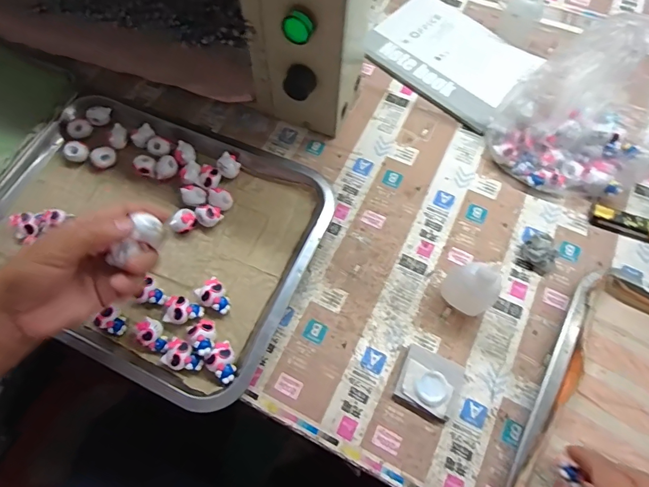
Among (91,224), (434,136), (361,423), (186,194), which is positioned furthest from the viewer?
(434,136)

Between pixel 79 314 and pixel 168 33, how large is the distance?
39.1 centimetres

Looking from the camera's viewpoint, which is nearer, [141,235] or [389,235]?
[141,235]

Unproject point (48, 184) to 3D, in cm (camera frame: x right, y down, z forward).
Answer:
(-31.2, -6.6, 45.5)

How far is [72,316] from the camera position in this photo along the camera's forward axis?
29.9cm

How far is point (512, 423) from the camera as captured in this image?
0.375m

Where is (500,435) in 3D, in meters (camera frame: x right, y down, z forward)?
(0.149, 0.164, 0.372)

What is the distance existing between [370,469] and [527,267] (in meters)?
0.244

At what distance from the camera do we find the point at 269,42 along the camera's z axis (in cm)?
39.9

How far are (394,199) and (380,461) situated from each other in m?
0.252

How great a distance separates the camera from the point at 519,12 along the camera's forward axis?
0.515 m

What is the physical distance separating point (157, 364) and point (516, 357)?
12.86 inches

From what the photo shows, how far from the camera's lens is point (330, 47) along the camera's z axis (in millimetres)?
377

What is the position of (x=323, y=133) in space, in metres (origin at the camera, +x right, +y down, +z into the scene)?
(-0.002, -0.126, 0.483)

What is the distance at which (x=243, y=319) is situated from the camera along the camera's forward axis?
1.302ft

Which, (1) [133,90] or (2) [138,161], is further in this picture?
(1) [133,90]

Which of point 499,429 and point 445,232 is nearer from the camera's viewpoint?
point 499,429

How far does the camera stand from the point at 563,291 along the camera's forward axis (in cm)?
42.5

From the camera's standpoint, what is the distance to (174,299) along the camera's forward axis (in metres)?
0.383

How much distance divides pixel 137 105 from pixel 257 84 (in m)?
0.174

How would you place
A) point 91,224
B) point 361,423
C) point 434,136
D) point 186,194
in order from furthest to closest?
point 434,136 → point 186,194 → point 361,423 → point 91,224

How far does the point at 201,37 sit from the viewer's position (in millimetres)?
519

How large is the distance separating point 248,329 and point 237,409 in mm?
200
